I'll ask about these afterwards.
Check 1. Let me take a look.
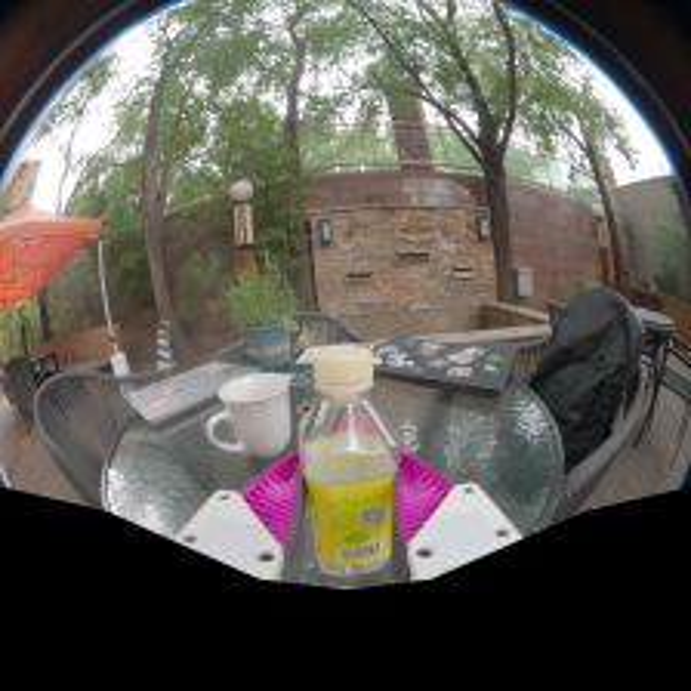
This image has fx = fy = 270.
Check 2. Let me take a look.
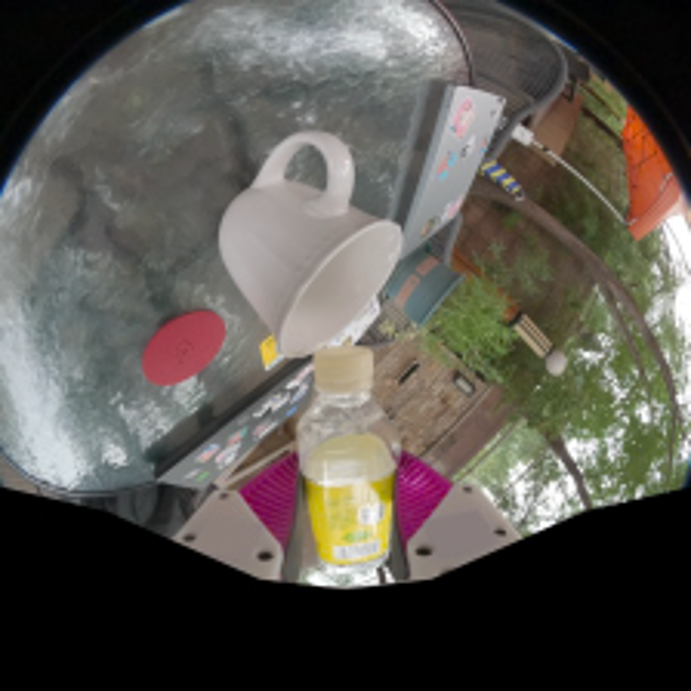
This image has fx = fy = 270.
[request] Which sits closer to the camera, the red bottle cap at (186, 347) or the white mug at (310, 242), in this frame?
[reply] the white mug
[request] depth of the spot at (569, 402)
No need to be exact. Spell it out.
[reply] two hundred twenty-four centimetres
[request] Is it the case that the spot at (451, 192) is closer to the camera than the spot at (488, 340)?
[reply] yep
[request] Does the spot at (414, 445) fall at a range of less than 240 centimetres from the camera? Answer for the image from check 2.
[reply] nope
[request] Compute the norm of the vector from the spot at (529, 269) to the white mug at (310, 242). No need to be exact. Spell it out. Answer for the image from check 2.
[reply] three hundred eight centimetres
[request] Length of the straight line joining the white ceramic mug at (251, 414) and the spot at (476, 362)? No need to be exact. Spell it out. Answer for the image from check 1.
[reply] forty-six centimetres
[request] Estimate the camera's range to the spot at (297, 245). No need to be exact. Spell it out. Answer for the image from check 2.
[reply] eleven centimetres
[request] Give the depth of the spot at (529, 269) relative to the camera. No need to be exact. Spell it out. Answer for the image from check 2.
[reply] two hundred thirty-four centimetres
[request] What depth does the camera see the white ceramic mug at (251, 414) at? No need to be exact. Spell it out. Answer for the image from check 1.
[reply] twenty-nine centimetres
